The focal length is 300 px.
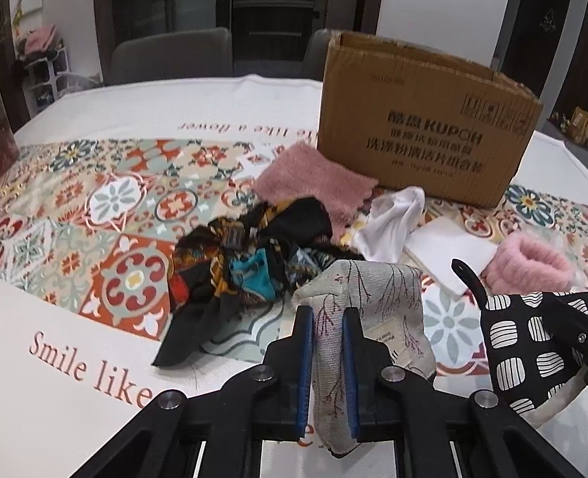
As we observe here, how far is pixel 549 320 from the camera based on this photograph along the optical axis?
11.5cm

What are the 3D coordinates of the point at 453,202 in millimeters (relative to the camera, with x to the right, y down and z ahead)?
(191, -44, 327)

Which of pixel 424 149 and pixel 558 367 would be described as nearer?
pixel 558 367

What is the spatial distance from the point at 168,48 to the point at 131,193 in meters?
0.536

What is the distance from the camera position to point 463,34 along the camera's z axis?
1.007 m

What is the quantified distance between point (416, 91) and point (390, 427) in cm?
27.5

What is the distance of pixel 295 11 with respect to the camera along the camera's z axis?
255.9 cm

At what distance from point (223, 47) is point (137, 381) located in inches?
27.95

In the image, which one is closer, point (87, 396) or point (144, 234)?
point (87, 396)

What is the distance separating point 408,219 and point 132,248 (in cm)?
26.3

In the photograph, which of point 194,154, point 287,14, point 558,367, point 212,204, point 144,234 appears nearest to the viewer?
point 558,367

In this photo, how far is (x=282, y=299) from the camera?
23.9cm

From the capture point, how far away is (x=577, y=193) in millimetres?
379

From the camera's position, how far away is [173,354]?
195mm

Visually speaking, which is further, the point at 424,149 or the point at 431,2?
the point at 431,2

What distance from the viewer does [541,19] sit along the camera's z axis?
63.55 inches

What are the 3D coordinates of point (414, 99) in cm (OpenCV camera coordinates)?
(11.2, -13.3, 25.0)

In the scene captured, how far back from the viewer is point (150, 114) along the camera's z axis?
490 mm

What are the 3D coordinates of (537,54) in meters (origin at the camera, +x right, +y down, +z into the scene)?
(2.289, -1.826, 1.798)

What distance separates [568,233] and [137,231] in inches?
21.70

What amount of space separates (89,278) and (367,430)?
28.5cm

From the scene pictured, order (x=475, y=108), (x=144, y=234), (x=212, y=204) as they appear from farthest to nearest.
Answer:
(x=212, y=204)
(x=144, y=234)
(x=475, y=108)

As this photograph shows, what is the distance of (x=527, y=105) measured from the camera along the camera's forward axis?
0.213 m
